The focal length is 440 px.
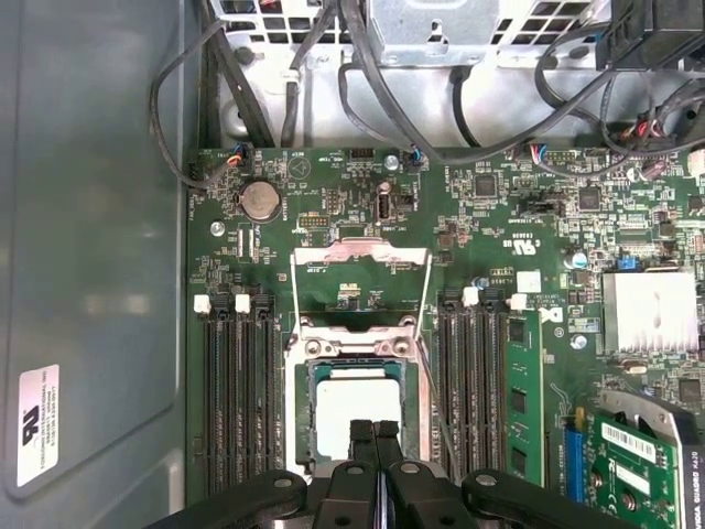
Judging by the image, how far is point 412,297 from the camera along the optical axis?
0.774ft

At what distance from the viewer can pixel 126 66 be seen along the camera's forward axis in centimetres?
17.6

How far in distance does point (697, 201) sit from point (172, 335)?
29.4cm

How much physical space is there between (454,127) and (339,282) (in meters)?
0.113

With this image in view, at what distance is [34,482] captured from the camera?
12.1 centimetres

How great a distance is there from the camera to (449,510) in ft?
0.295

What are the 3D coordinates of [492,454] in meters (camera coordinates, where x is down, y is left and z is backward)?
(0.098, -0.076, -0.230)

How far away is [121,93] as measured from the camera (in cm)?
17.2

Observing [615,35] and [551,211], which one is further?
[551,211]

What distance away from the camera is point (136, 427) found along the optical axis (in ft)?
0.589

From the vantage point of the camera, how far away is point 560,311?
0.778 ft

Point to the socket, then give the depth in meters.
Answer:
(300, 409), 0.230 meters

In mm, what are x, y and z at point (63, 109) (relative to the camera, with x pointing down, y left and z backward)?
(-50, 90, -135)

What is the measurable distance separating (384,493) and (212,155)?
0.193m

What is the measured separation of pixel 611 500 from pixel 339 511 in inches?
6.92

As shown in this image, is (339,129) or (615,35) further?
(339,129)

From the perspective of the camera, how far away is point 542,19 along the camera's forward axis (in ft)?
0.746

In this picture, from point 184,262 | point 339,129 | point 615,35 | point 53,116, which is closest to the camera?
point 53,116
